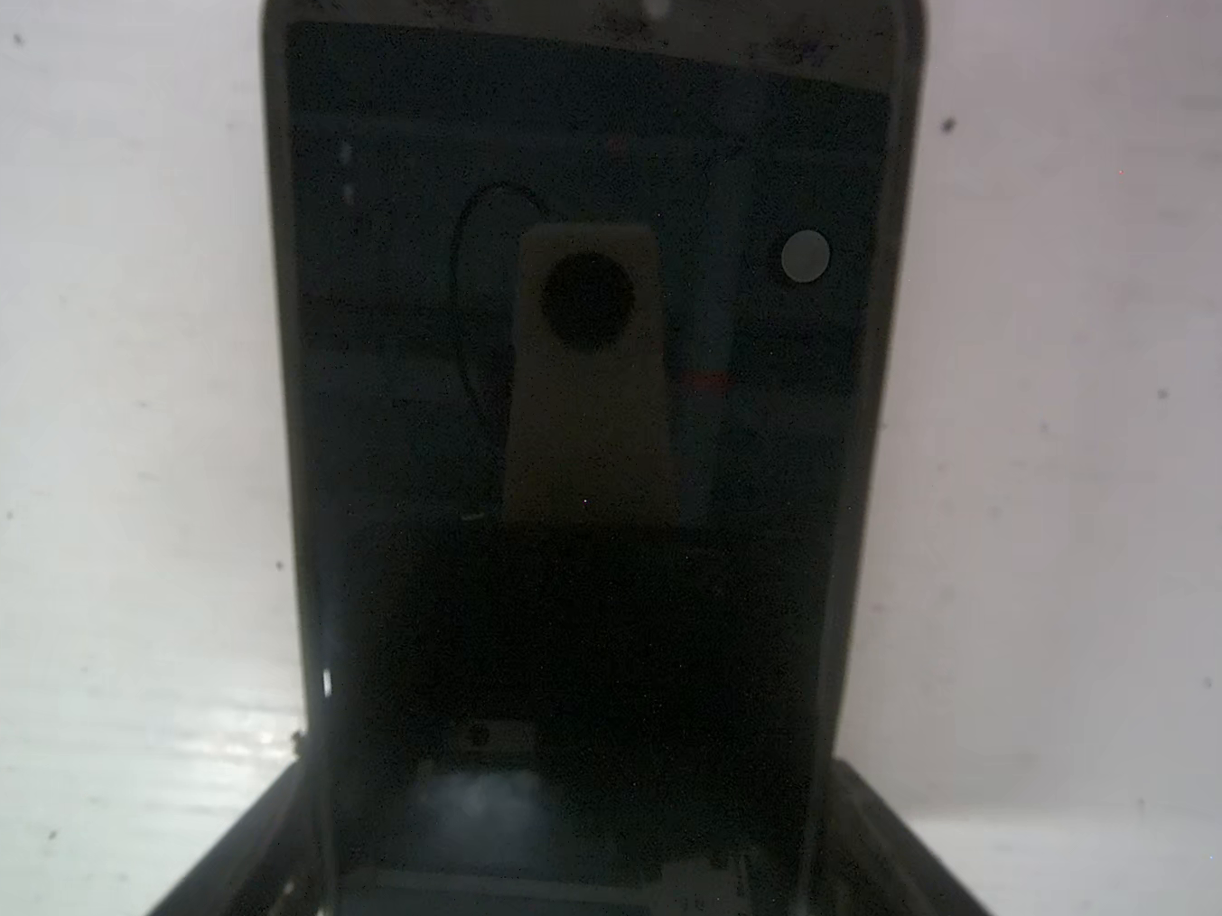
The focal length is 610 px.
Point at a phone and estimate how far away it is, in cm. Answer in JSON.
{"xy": [546, 55], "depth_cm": 7.2}
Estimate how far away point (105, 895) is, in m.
0.104
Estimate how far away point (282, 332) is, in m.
0.078
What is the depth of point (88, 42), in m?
0.078
